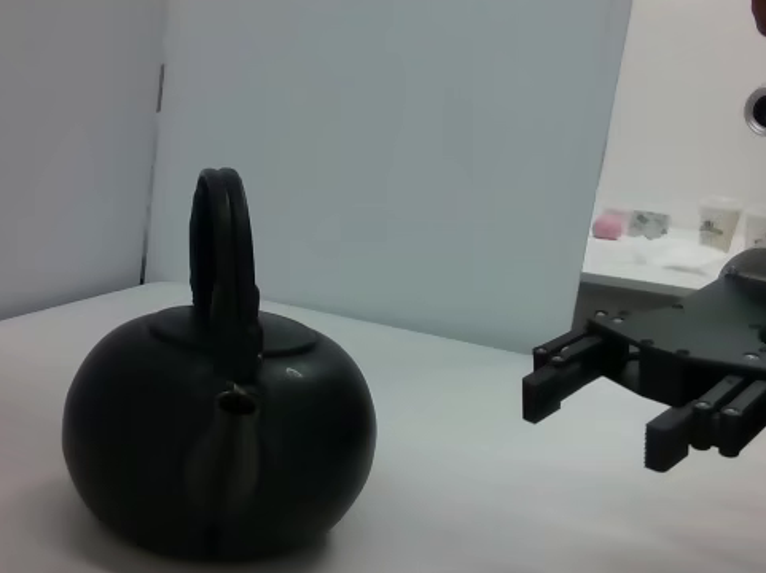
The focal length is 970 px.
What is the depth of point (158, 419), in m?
0.361
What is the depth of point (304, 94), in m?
0.852
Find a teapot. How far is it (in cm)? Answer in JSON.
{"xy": [218, 436], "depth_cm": 35.0}
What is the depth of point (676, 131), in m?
1.765
